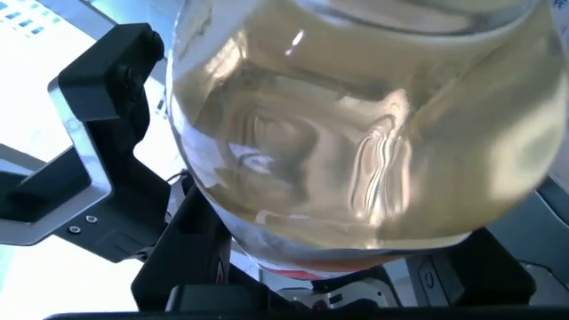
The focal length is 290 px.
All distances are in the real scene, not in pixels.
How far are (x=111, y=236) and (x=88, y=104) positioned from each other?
0.448 ft

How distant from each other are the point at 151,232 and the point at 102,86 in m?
0.142

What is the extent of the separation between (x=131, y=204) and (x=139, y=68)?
110 millimetres

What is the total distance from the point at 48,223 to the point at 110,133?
0.085 meters

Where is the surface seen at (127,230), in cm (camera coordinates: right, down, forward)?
(-12.3, 5.7, 22.8)

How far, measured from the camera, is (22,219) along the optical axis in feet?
0.650

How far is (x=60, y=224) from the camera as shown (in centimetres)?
19.9

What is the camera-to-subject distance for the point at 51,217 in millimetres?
198

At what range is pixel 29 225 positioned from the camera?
7.76 inches

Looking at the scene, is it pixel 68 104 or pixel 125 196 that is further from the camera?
pixel 125 196

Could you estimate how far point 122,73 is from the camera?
13.9 centimetres

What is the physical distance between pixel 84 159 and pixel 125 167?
0.106 ft

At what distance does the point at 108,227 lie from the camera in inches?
8.79

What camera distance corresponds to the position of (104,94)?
132 mm

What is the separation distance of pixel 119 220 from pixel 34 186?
0.061 metres

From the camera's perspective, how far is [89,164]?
0.177m

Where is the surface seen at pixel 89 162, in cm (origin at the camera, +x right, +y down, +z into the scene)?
(-11.8, 0.2, 17.5)

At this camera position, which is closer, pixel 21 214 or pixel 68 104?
pixel 68 104

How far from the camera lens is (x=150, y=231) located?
234 millimetres

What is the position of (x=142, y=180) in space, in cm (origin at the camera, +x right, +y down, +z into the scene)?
(-10.9, 1.7, 22.4)
